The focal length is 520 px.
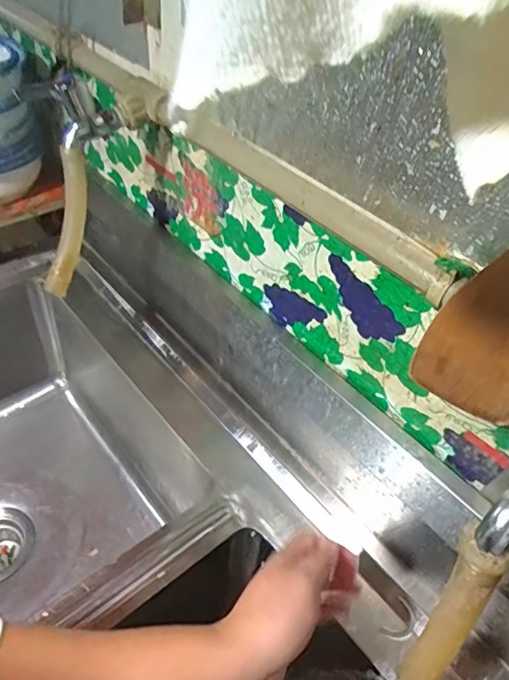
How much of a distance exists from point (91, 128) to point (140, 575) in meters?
0.441

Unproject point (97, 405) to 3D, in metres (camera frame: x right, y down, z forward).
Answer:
(-0.278, 0.116, 0.909)

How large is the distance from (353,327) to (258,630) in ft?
0.898

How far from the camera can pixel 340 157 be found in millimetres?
419

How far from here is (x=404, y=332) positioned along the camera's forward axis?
444mm

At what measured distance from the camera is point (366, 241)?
392 millimetres

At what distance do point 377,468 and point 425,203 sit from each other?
263 mm

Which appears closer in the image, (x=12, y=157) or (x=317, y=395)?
(x=317, y=395)

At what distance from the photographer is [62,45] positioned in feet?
2.049

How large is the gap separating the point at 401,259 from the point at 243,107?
0.743ft

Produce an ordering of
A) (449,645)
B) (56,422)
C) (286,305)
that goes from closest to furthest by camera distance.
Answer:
1. (449,645)
2. (286,305)
3. (56,422)

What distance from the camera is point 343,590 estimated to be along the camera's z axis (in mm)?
400

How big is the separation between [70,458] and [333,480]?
0.454 meters

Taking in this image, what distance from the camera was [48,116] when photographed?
0.769 meters

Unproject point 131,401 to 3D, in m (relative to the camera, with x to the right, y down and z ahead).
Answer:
(-0.210, 0.105, 0.882)

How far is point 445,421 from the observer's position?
1.480ft

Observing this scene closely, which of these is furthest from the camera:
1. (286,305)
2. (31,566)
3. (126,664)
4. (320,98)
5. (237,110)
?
(31,566)

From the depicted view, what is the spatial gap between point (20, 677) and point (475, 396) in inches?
12.56

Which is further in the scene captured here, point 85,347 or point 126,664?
point 85,347

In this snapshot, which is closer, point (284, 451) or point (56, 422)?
point (284, 451)

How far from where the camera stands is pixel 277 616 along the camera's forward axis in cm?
32.7

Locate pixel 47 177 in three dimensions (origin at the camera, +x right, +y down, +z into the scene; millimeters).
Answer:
(-340, -267, 846)

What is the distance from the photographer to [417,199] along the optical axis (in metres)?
0.379
